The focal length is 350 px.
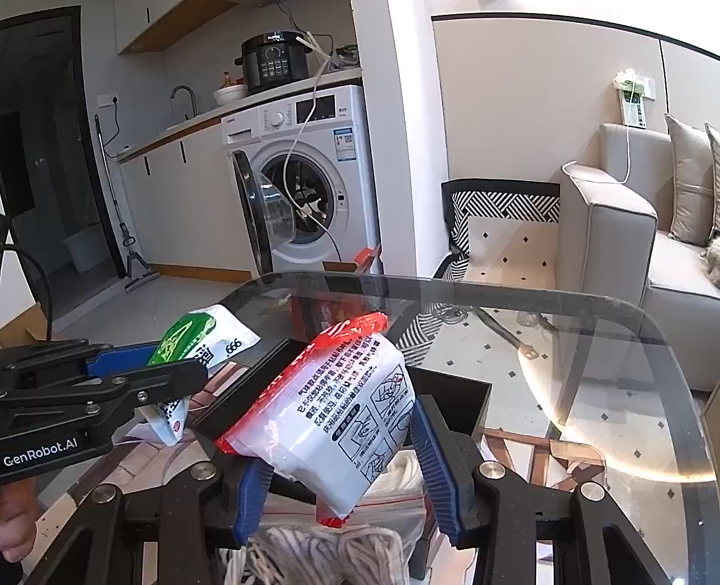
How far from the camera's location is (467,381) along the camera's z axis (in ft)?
0.73

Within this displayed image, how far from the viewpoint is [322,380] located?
9.4 cm

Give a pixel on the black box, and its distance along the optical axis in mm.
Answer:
(455, 398), 231 mm

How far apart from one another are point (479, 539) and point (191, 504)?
0.06m

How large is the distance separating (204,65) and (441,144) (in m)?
1.64

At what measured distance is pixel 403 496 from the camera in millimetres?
117

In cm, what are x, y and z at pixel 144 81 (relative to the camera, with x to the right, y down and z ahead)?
(-148.6, -153.2, 178.2)

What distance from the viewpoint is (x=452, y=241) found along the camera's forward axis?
162.5 cm

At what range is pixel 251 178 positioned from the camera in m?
0.95

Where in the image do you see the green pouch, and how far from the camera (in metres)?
[185, 338], 0.175 metres

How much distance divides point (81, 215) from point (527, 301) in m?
3.33

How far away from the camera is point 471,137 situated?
1399 millimetres

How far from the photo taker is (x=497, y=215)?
1.49m

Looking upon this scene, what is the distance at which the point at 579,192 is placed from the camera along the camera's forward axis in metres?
0.78

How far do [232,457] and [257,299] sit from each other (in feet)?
1.73

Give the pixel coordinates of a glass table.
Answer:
(615, 381)

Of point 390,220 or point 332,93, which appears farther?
point 390,220

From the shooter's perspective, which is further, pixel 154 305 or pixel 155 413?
pixel 154 305

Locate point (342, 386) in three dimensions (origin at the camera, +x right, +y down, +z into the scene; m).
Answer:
(-0.005, 0.026, 0.094)

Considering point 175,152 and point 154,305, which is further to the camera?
point 154,305
